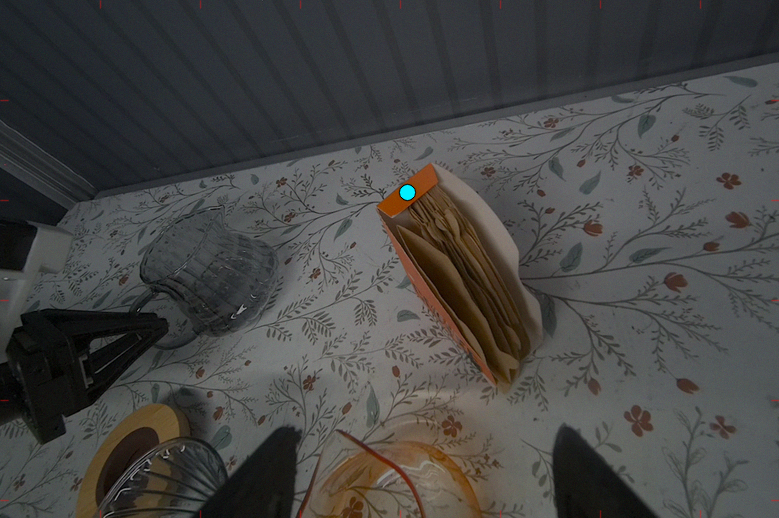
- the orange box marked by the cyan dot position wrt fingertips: left: 10mm, up: 7mm, forward: 180mm
